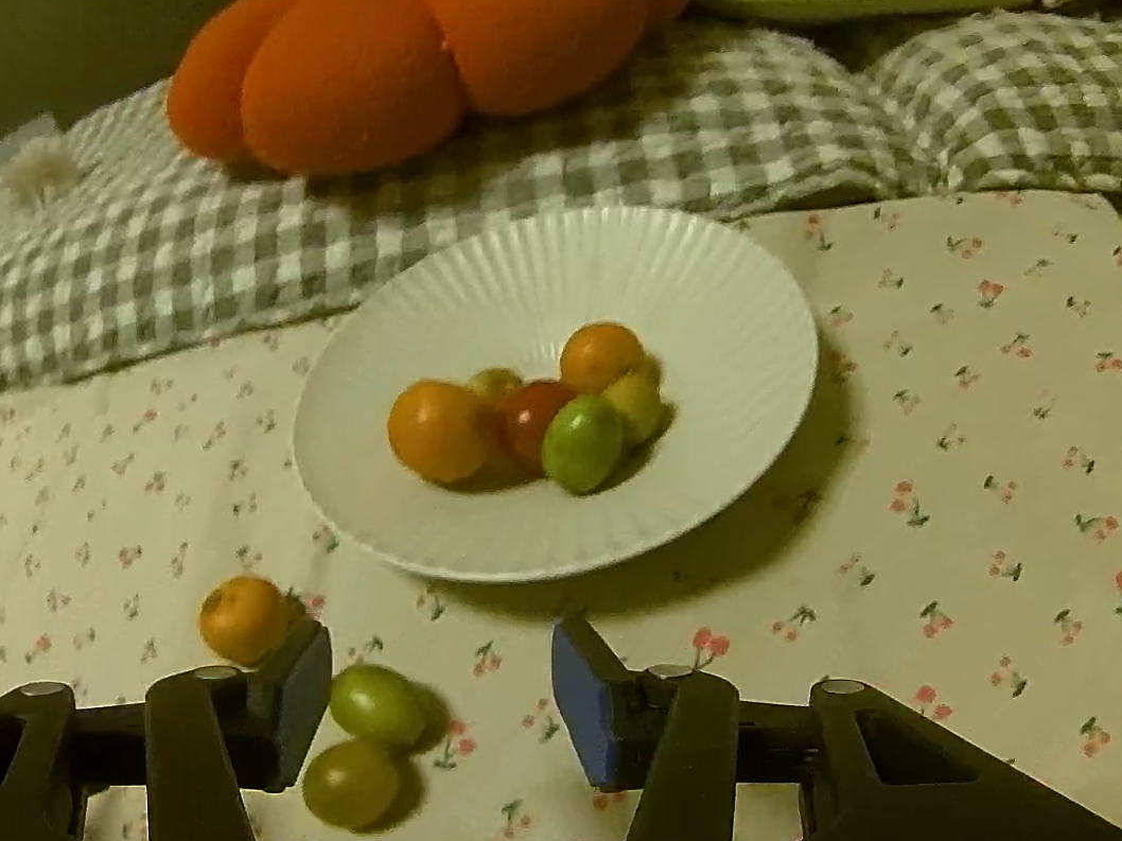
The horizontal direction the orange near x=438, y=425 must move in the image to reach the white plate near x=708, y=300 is right.
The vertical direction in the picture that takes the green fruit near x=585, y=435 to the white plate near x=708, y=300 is up.
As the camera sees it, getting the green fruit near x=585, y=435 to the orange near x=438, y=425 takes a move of 5.1 cm left, 0.4 cm up and 1.5 cm forward.
